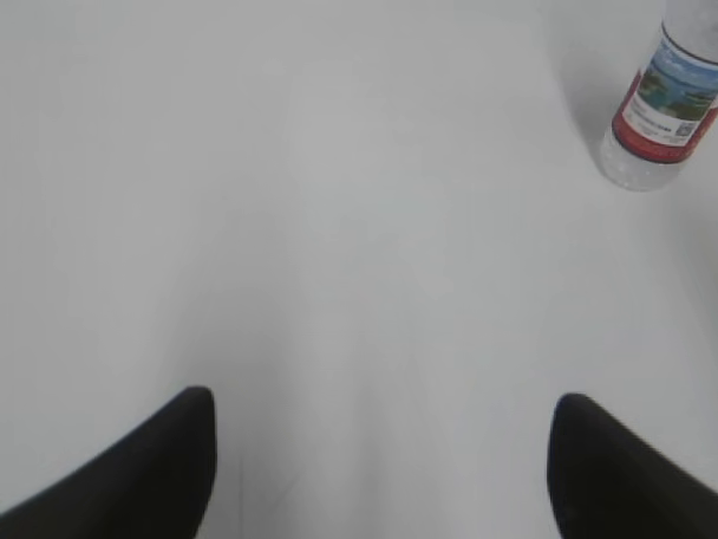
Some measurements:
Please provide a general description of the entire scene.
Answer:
The view shows a largely empty, pale surface with a clear plastic bottle partly visible in the upper right corner. The bottle bears a red label with a scenic picture. Two dark gripper fingers extend into the frame from the lower left and lower right corners.
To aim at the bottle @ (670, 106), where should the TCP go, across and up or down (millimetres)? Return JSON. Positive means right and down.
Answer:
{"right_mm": 186, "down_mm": -32}
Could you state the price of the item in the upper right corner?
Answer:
The photo cannot show that.
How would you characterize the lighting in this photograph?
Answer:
The lighting is soft and diffuse, with only faint shadows on the pale surface.
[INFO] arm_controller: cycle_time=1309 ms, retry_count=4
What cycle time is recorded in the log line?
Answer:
The recorded cycle time is 1309 ms.
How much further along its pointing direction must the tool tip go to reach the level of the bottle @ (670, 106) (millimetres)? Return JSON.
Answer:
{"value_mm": 292}
